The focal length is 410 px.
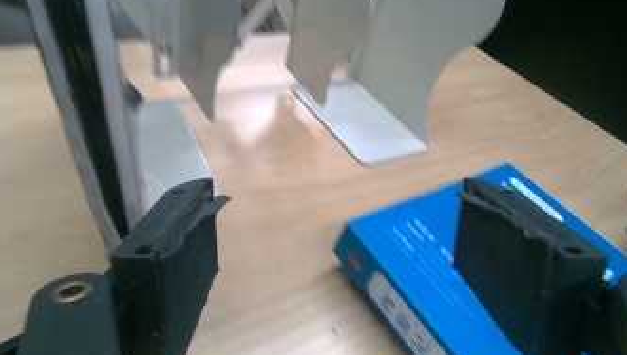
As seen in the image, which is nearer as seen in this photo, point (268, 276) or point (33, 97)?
point (268, 276)

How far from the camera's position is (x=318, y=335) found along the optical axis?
0.244 m

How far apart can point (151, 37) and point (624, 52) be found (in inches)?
45.72

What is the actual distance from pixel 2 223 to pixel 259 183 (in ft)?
0.562

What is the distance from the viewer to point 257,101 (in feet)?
1.340

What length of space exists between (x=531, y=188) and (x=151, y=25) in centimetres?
32.7

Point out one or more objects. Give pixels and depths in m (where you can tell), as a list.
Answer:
- leaning books [80, 99]
- blue book [424, 270]: 0.240 m

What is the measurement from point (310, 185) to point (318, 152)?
1.73 inches

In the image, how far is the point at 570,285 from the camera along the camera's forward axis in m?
0.070

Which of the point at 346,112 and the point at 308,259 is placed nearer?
the point at 308,259

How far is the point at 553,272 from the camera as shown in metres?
0.071

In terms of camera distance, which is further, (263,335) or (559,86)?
(559,86)

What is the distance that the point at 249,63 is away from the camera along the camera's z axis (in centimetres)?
46.0

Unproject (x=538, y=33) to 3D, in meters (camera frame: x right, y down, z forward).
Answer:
(0.678, -0.436, 1.274)

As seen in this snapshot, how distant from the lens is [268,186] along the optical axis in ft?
1.066

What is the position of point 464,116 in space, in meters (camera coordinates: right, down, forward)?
(0.173, -0.070, 0.483)

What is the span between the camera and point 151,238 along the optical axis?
7.2cm

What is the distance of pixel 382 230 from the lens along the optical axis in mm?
255
